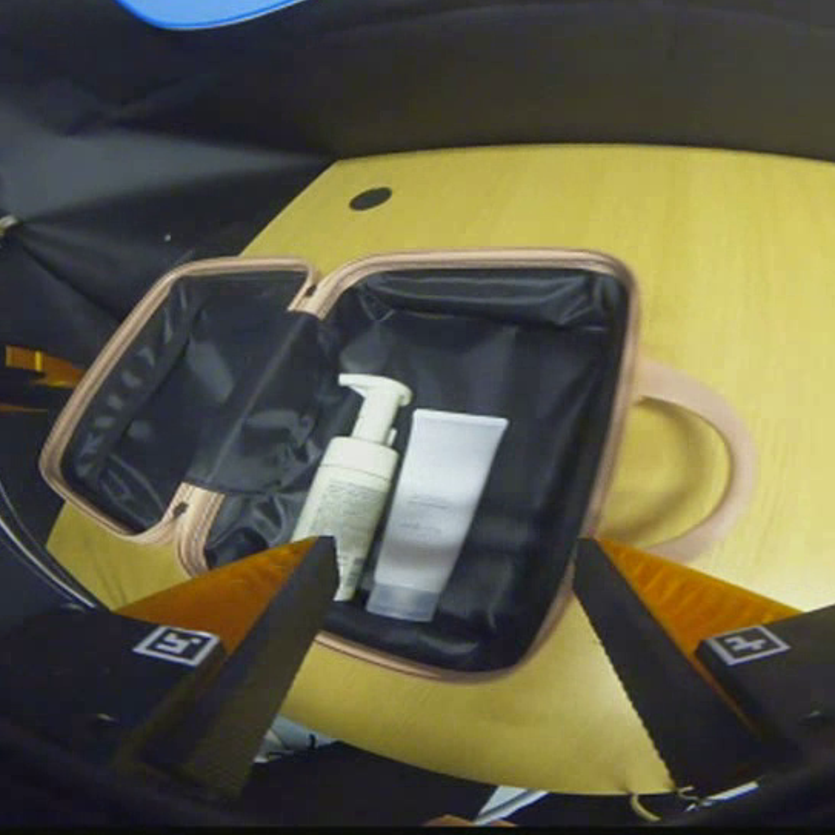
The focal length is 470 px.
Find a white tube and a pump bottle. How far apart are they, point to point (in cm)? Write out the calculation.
White tube: at (432, 511), depth ≈ 27.8 cm
Pump bottle: at (354, 488), depth ≈ 27.8 cm
Difference in the image plane ≈ 5.1 cm
Depth difference = 27.8 - 27.8 = 0.0 cm
Distance = √(difference in the image plane² + depth difference²) = √(5.1² + 0.0²) = 5.1 cm
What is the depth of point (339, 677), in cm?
25.0
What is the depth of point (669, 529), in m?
0.239
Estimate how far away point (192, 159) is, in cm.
46.2
